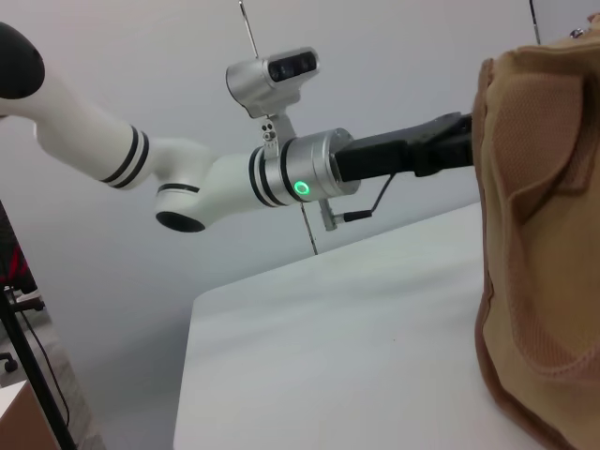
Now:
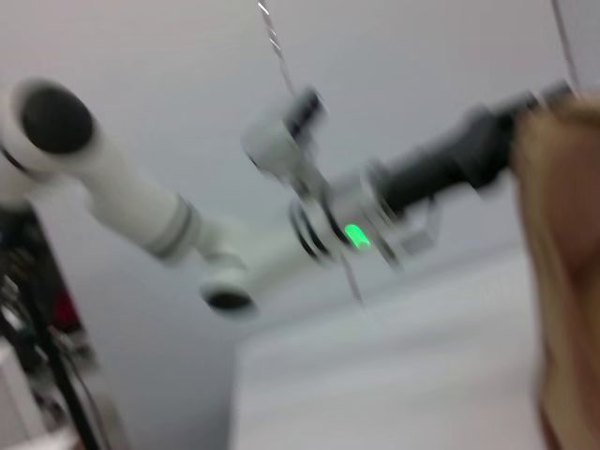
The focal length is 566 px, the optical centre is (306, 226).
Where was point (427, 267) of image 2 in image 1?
[386, 223]
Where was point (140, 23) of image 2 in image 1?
out of view
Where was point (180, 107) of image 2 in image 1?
[134, 53]
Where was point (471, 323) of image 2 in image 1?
[425, 276]
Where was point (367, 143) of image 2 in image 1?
[329, 97]
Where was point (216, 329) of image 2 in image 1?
[173, 283]
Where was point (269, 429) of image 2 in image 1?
[224, 377]
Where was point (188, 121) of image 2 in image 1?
[143, 68]
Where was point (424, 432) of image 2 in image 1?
[375, 377]
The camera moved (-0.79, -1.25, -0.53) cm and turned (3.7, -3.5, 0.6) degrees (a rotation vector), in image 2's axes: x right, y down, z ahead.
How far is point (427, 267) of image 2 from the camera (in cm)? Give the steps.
Same point in image 1: (386, 223)
Lens distortion: small
Corrected for the turn = (386, 223) rotated by (-3.7, 3.5, -0.6) degrees = (422, 259)
Disparity in y = 259 - 267 = -8 px, too small to triangulate
Depth ~ 85.3 cm
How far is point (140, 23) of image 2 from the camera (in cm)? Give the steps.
Same point in image 1: out of view, so can't triangulate
Depth ~ 76.6 cm
